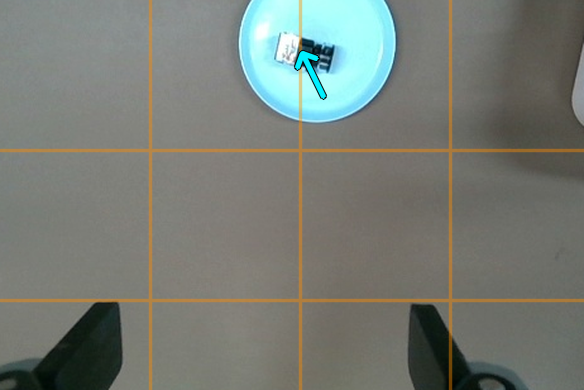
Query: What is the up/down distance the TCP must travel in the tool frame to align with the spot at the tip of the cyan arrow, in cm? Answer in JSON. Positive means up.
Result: {"up_cm": 13.3}
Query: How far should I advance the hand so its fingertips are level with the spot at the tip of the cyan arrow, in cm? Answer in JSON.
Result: {"value_cm": 41.9}
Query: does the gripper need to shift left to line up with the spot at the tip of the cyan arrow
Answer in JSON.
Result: {"value": false}
